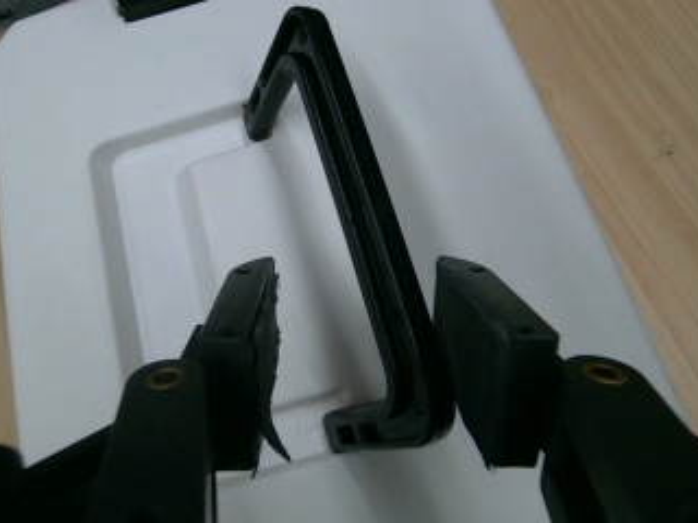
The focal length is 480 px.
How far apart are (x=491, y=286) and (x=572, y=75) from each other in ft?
0.946

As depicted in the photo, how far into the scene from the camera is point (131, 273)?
0.480 feet

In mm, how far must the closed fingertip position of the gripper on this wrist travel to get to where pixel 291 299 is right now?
32

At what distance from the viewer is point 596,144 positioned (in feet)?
0.991

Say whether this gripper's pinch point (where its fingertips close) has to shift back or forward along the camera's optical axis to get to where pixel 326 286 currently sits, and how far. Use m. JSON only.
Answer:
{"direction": "forward", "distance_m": 0.027}

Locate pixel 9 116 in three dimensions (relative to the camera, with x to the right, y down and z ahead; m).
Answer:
(-0.121, -0.052, 0.160)

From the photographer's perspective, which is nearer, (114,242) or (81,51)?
(114,242)

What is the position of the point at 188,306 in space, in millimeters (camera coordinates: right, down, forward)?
(-48, 14, 140)

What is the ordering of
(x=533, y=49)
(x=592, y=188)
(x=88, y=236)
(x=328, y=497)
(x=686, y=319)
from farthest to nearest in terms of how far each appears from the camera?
(x=533, y=49) → (x=592, y=188) → (x=686, y=319) → (x=88, y=236) → (x=328, y=497)

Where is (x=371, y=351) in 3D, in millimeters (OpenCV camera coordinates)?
(6, 25, 133)

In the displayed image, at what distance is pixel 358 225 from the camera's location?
4.23 inches

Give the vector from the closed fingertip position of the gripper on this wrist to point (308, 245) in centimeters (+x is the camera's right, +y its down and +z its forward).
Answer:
(-1.3, -1.1, 3.1)

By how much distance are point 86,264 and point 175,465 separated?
112mm

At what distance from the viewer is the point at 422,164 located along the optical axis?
0.151 metres

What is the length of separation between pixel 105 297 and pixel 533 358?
0.399ft

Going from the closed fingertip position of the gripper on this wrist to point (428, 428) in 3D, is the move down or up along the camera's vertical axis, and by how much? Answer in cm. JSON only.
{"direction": "down", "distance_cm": 2.1}

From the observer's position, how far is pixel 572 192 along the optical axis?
0.146 metres

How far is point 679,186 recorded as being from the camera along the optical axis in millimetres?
294

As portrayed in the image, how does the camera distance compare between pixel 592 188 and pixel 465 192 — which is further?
pixel 592 188

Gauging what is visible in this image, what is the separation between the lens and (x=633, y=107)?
0.308 m

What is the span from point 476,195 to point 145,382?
11.2cm

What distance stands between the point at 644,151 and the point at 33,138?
0.323m

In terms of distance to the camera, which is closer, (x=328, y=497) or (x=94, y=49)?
(x=328, y=497)

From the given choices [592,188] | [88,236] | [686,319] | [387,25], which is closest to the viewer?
[88,236]

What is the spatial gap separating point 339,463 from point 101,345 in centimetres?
7.6

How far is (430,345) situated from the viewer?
0.266 feet

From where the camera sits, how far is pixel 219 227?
148 millimetres
